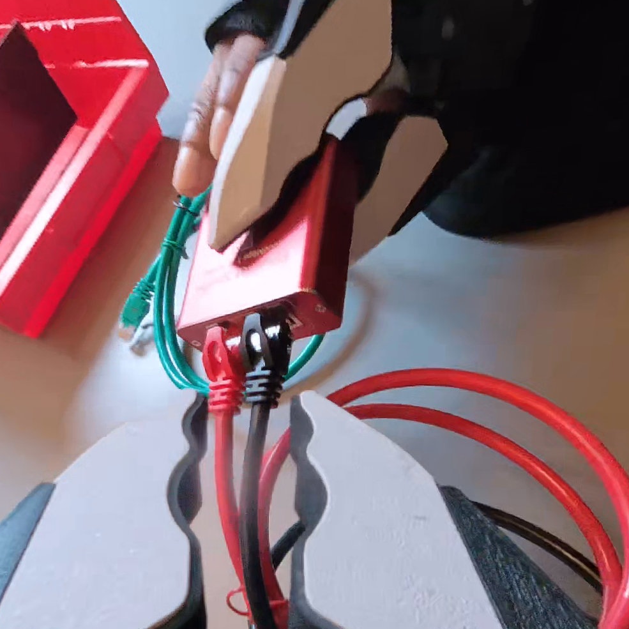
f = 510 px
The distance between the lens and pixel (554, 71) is 32 centimeters.
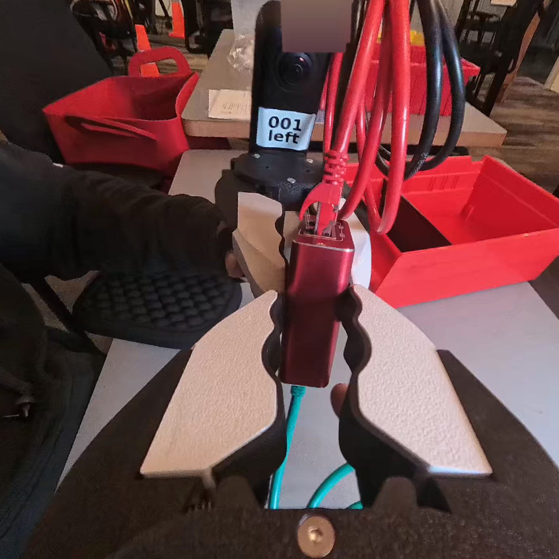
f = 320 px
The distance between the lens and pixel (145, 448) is 7 centimeters.
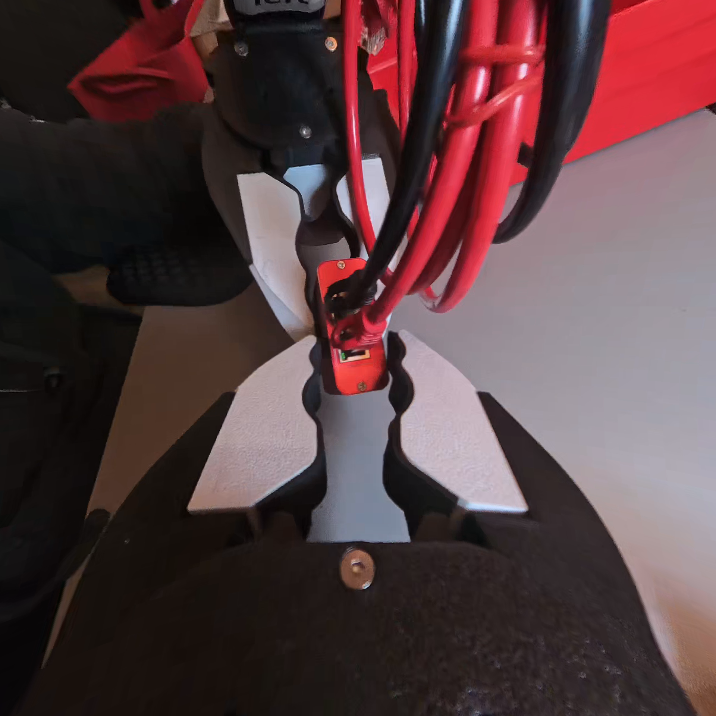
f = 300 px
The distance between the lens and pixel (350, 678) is 4 centimeters.
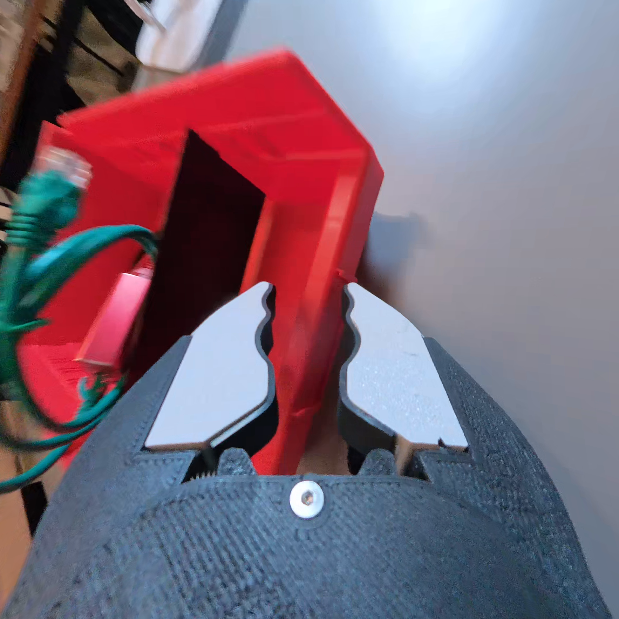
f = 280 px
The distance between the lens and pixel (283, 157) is 16 centimeters.
